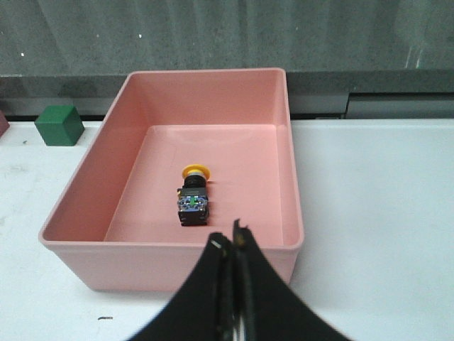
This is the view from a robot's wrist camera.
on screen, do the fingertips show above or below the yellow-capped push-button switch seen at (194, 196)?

Below

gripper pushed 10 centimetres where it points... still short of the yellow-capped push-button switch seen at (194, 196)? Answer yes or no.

Yes

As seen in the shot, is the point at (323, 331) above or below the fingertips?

Below

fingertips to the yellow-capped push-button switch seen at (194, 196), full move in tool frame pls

Left 4.3 centimetres / down 12.2 centimetres / forward 29.5 centimetres

